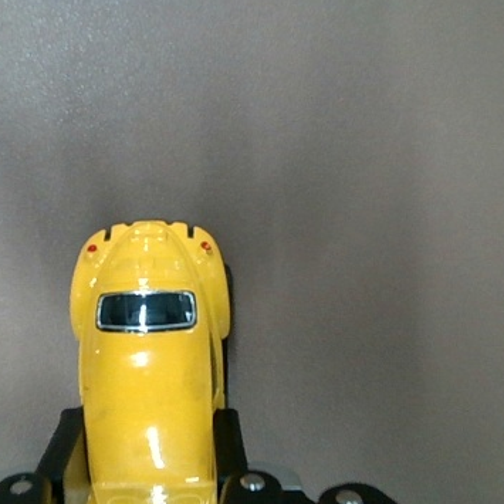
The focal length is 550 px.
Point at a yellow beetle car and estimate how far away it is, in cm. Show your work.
Location: (151, 311)
Edge pixels: (82, 392), (223, 384)
Size in the image = sqrt((223 - 82)^2 + (392 - 384)^2) = 141 px
Physical size: about 3.9 cm
Distance from the camera = focal length * physical size / size in the image = 550 * 3.9 / 141 = 15.2 cm
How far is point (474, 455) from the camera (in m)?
0.194
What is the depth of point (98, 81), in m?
0.164
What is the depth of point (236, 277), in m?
0.177
